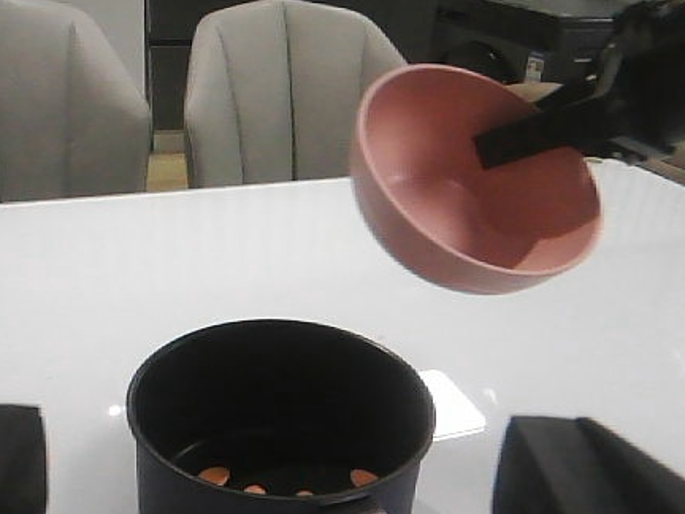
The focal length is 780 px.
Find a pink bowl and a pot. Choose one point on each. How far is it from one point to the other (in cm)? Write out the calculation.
Pink bowl: pixel (476, 229), depth ~ 43.4 cm
Pot: pixel (283, 433), depth ~ 52.2 cm
Gap across the image ~ 17.0 cm
Depth gap = 52.2 - 43.4 = 8.8 cm
Total distance = sqrt(gap across the image**2 + depth gap**2) = sqrt(17.0**2 + 8.8**2) = 19.1 cm
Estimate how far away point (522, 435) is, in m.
0.101
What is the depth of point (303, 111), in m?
1.437
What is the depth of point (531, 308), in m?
0.727
